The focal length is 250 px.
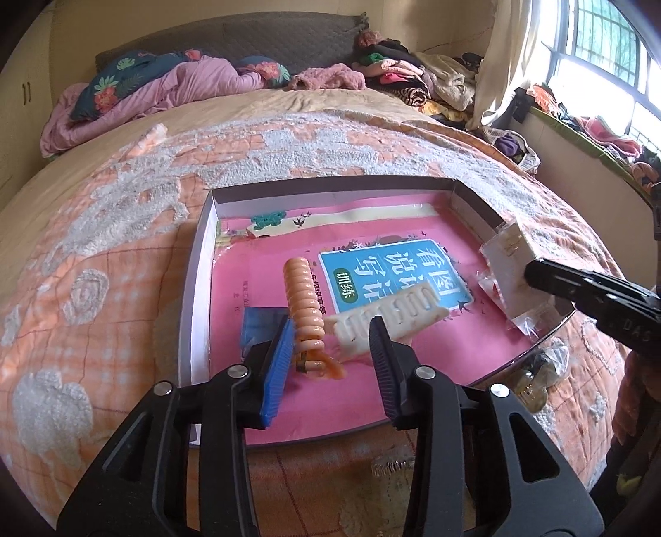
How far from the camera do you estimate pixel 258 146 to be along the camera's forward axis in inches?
16.52

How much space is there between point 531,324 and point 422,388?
18.1 centimetres

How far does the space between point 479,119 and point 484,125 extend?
1.92 inches

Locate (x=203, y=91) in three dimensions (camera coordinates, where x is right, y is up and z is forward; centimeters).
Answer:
(-62.6, 85.3, 94.1)

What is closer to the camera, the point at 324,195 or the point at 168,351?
the point at 168,351

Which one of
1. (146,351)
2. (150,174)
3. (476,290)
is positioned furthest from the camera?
(150,174)

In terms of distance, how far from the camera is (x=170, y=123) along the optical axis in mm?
659

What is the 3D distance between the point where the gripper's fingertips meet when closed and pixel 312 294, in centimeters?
2.2

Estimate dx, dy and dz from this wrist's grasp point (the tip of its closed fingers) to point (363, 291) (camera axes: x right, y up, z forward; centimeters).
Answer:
(2.6, 1.3, 6.4)

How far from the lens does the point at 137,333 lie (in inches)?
5.96

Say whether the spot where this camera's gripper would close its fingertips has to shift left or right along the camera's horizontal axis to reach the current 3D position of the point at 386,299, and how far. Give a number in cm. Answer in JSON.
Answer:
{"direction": "right", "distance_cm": 3.4}

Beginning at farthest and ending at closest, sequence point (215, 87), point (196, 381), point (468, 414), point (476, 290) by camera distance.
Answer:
1. point (215, 87)
2. point (476, 290)
3. point (196, 381)
4. point (468, 414)

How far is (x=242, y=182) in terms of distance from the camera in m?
0.315

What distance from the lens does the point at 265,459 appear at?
4.29 inches

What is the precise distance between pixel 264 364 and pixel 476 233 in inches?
11.26

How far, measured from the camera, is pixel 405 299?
0.488 ft

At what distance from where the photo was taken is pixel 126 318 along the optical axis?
0.520 feet

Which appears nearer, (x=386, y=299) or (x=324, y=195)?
(x=386, y=299)

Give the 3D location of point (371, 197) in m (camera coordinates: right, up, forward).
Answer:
(0.047, 0.075, 0.283)

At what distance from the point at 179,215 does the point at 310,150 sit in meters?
0.251

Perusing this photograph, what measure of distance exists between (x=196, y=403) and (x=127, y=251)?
0.220 metres

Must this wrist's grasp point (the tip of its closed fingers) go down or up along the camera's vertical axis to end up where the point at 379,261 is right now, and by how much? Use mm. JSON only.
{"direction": "up", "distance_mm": 37}

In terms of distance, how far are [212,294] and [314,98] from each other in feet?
3.169

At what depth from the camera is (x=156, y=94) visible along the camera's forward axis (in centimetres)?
82.6

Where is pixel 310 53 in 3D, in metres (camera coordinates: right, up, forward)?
(-0.138, 1.507, 1.368)

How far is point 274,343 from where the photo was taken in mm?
95

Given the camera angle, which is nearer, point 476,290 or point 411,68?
point 476,290
